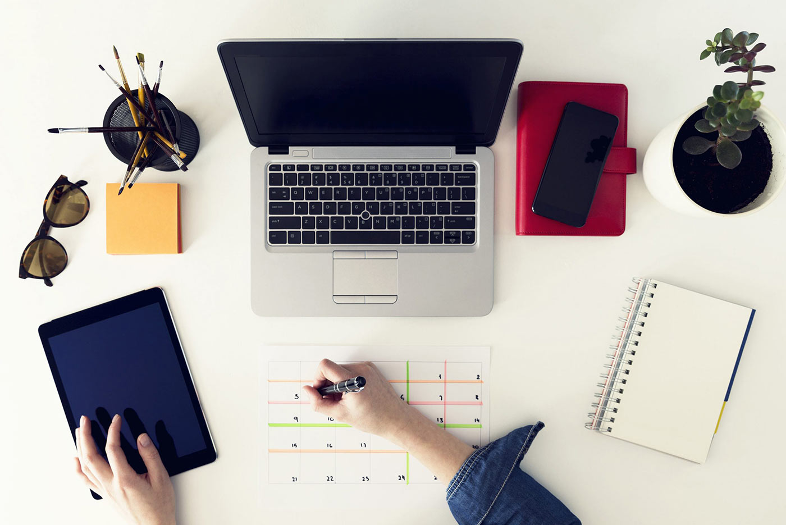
Let me check the distance from the sunglasses at (x=55, y=216) to the smartphone at (x=575, y=163). I need it in millimeters. Digits only.
Answer:
660
please estimate depth for the laptop keyboard
I need it in millimeters. Digits only.
Answer:
679
If I'm looking through this camera, how far away is the smartphone, in millimeters? Digits only.
Answer:
668
Work out how far the tablet is from the camera's viewpoint. I need it in millimeters. Digits only.
Answer:
702
How far into the scene is the sunglasses, counting from the camera, in millimeters? Digits only.
Answer:
701
